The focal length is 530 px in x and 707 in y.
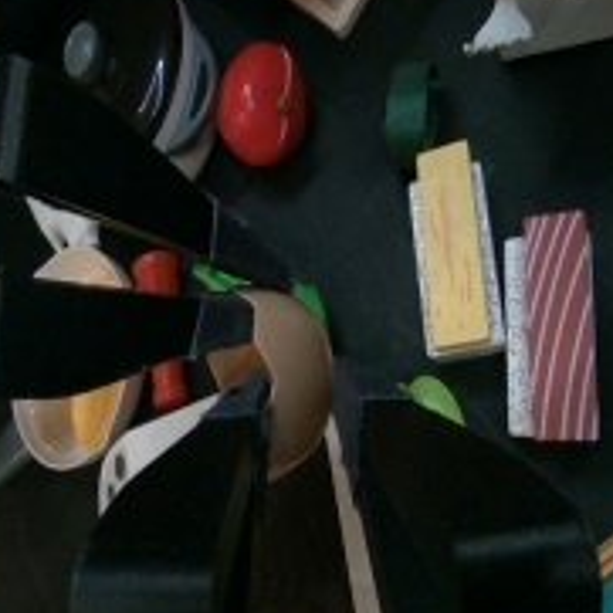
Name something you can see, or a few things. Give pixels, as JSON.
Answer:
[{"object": "eggshell", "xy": [286, 353]}]

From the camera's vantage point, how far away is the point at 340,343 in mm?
298

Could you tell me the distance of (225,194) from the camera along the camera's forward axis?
34.6 cm

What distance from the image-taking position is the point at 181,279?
1.160 ft

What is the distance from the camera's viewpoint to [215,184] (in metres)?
0.350
